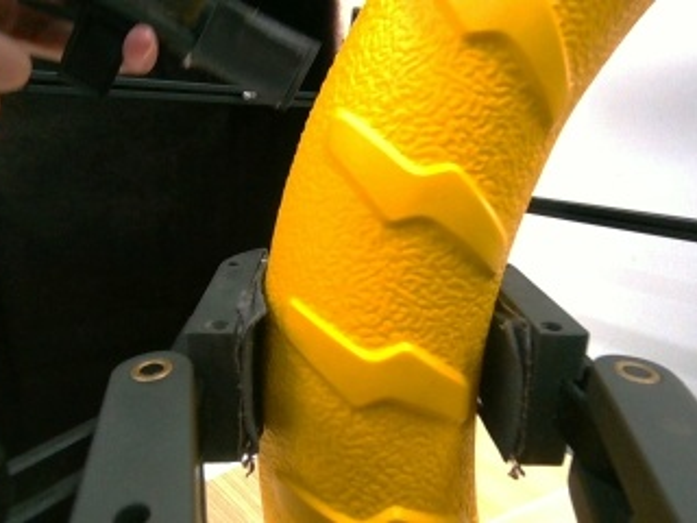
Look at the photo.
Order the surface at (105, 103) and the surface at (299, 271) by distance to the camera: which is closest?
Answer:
surface at (299, 271)
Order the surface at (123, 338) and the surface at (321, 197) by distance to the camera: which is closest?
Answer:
surface at (321, 197)
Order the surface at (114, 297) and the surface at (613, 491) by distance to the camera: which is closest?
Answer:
surface at (613, 491)
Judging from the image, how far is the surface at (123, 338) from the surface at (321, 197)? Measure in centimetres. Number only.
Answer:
115.5
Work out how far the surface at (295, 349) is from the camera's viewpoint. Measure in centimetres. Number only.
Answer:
7.5
